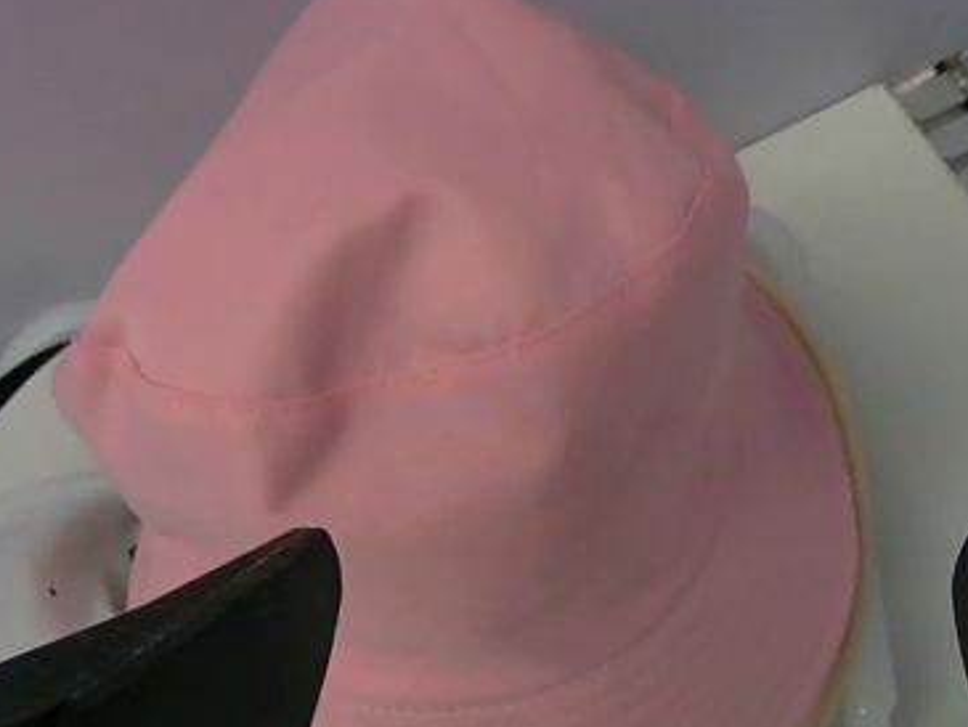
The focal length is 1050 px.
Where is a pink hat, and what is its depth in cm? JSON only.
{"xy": [465, 436], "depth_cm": 21.0}
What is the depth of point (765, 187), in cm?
54.6
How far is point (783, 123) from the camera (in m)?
0.557
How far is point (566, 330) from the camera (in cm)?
20.7
